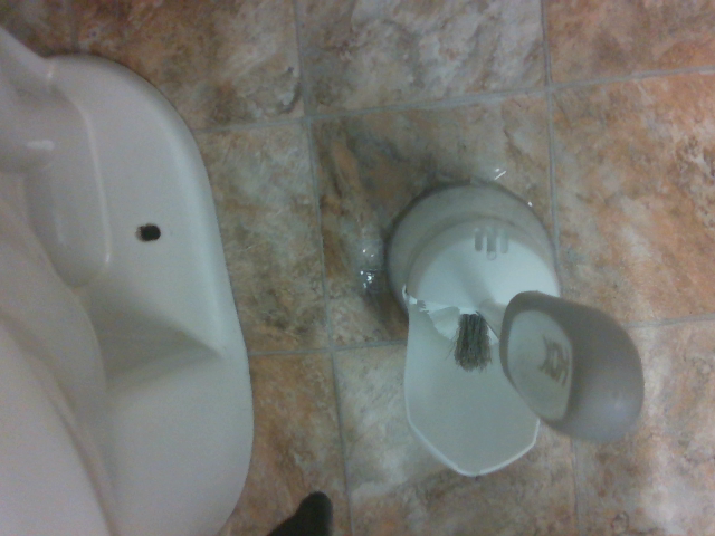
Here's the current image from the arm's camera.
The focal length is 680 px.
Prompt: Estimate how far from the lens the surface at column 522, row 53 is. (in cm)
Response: 54.6 centimeters

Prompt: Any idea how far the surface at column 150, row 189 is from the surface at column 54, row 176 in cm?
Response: 7.4 centimeters

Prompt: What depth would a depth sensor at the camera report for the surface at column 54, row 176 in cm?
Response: 55.3 centimeters

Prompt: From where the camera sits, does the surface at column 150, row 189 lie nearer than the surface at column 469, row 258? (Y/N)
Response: N

